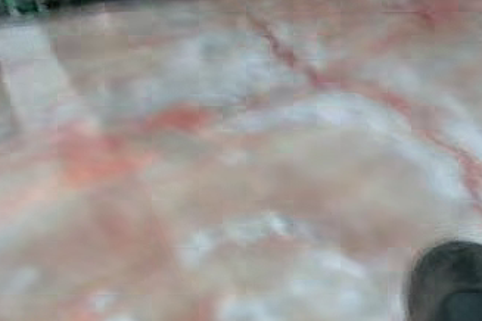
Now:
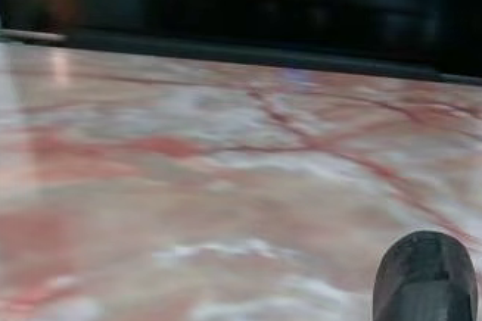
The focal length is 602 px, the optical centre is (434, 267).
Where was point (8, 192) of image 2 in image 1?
[44, 207]
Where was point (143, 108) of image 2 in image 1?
[154, 75]
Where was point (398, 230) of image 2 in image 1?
[412, 174]
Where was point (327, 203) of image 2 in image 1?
[340, 156]
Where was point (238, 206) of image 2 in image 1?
[253, 179]
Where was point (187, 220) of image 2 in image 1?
[206, 205]
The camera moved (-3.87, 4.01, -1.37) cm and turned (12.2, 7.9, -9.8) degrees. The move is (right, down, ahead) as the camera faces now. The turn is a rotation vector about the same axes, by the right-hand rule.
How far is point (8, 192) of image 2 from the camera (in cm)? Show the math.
Match in image 1: (44, 207)
Lens distortion: small
Corrected for the turn = (44, 207) rotated by (-12.2, -7.9, 9.8) degrees = (-74, 256)
Shift in x = -74 − 8 = -82 px
Pixels from centre = -74 − 434 = -508 px
Depth = (focal length × move right − pixels from centre × move ahead) / shift = (602 × (-3.87) − (-508) × (-1.37)) / (-82) = (-2329.74 − 695.96) / (-82) = -3025.7 / (-82) = 36.9 cm
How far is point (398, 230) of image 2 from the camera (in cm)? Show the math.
Match in image 1: (412, 174)
Lens distortion: small
Corrected for the turn = (412, 174) rotated by (-12.2, -7.9, 9.8) degrees = (334, 293)
Shift in x = 334 − 398 = -64 px
Pixels from centre = 334 − 434 = -100 px
Depth = (focal length × move right − pixels from centre × move ahead) / shift = (602 × (-3.87) − (-100) × (-1.37)) / (-64) = (-2329.74 − 137) / (-64) = -2466.74 / (-64) = 38.5 cm
